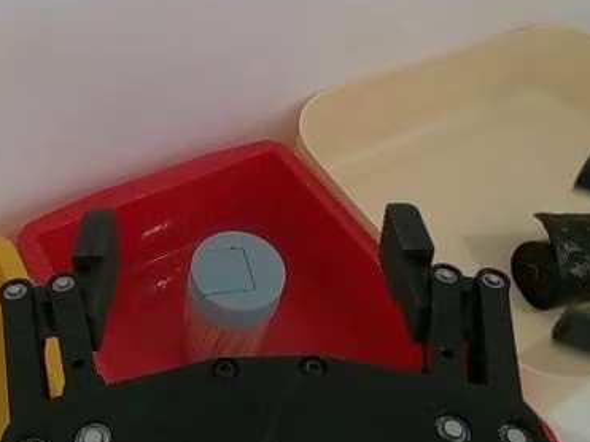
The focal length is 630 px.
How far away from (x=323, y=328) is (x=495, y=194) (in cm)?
23.1

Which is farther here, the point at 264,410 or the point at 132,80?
the point at 132,80

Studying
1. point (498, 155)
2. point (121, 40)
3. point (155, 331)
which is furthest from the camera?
point (498, 155)

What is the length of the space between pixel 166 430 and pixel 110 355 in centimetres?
29.4

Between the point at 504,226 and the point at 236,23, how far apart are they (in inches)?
11.71

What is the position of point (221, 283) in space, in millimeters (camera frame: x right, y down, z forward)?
(-38, 32, 322)

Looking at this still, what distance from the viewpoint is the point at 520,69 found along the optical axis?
0.632 meters

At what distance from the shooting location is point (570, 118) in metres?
0.646

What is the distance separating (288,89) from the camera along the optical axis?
44.4 cm

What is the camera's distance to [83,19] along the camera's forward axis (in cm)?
29.8

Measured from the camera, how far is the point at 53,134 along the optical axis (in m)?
0.337

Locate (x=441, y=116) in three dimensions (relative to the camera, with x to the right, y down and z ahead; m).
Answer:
(0.136, -0.098, 0.592)

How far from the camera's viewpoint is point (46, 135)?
1.100ft

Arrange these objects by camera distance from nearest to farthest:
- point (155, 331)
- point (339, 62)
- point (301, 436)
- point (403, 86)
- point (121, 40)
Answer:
1. point (301, 436)
2. point (121, 40)
3. point (155, 331)
4. point (339, 62)
5. point (403, 86)

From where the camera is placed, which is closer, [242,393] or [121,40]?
[242,393]

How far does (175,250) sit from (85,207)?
0.085 metres

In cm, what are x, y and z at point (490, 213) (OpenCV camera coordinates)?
(16.4, -0.7, 54.5)

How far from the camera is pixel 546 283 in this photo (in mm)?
472

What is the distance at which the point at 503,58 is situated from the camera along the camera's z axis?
602 mm

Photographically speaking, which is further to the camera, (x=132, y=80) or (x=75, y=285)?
(x=132, y=80)

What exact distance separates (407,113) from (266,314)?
0.292m

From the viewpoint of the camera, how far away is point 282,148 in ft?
1.418

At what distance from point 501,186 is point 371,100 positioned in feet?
0.492
